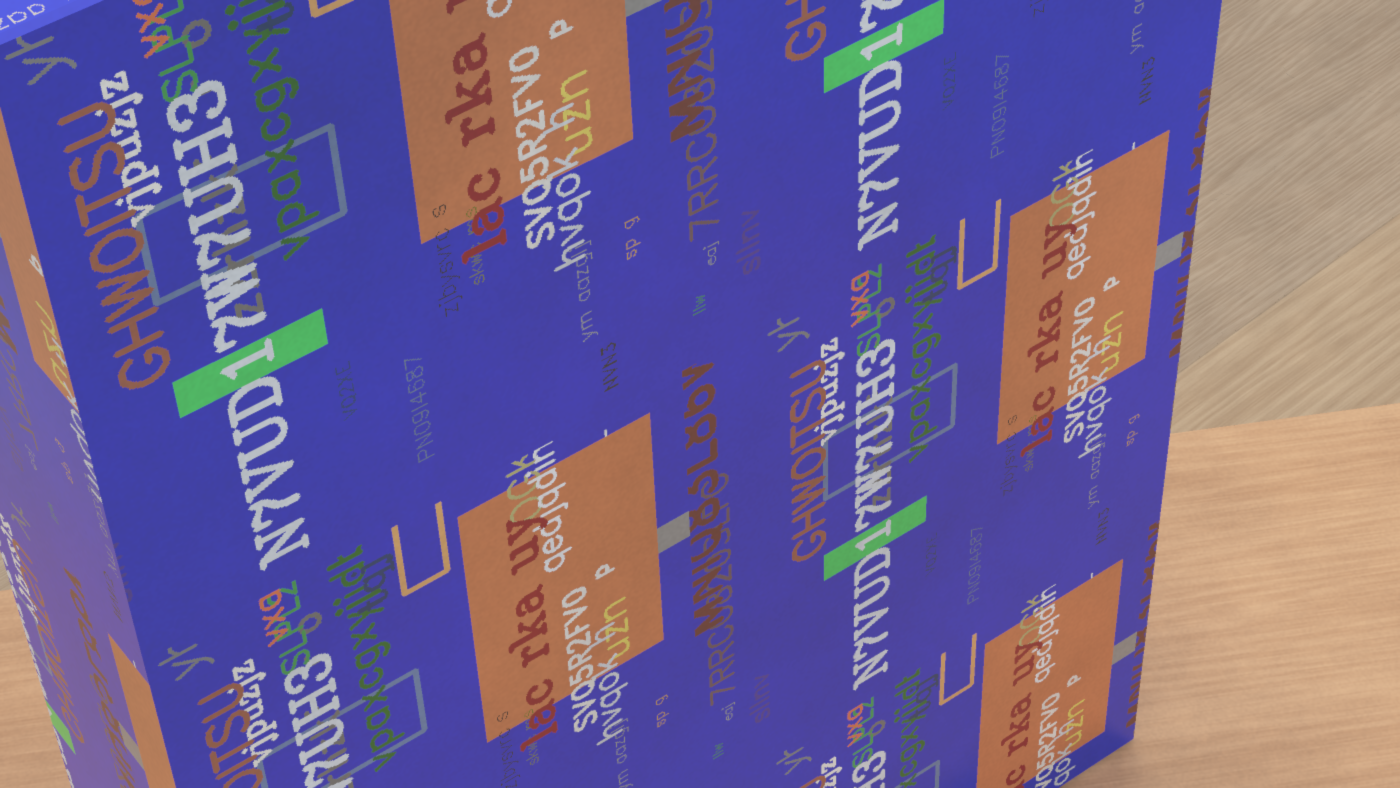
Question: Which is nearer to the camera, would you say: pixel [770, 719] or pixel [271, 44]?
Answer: pixel [271, 44]

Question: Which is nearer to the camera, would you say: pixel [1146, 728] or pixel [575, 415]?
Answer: pixel [575, 415]

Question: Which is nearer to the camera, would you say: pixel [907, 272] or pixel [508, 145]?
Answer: pixel [508, 145]

